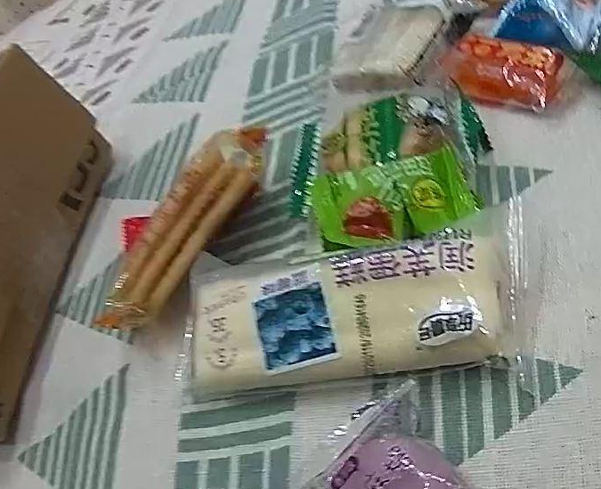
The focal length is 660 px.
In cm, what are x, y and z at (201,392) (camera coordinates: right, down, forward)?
(-3.7, 5.4, 24.2)

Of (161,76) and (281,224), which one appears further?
(161,76)

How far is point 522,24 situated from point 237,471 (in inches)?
8.72

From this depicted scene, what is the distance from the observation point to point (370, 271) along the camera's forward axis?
211 mm

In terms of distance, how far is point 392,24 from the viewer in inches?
12.29

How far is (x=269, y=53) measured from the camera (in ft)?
1.293

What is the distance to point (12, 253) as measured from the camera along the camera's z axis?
1.019 ft

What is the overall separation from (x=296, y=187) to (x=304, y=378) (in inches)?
3.30

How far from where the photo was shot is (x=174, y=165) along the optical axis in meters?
0.361

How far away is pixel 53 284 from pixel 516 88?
0.806 feet

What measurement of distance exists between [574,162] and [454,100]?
6.0cm

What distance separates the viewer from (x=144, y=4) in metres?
0.570

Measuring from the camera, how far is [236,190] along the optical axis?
0.885 ft

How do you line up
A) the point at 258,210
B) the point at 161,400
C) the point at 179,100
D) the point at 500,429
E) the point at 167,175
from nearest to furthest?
the point at 500,429
the point at 161,400
the point at 258,210
the point at 167,175
the point at 179,100

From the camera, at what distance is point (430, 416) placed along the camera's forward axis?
0.202m

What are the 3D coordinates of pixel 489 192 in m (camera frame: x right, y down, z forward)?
(0.071, -0.021, 0.245)

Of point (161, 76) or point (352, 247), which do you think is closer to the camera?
point (352, 247)

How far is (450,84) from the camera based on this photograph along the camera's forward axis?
28.0cm

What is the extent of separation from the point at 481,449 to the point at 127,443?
0.147m

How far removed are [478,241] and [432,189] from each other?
0.031m

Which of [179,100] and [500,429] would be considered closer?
[500,429]

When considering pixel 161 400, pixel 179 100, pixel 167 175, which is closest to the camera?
pixel 161 400

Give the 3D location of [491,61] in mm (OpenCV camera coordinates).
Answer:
(78, -79, 267)
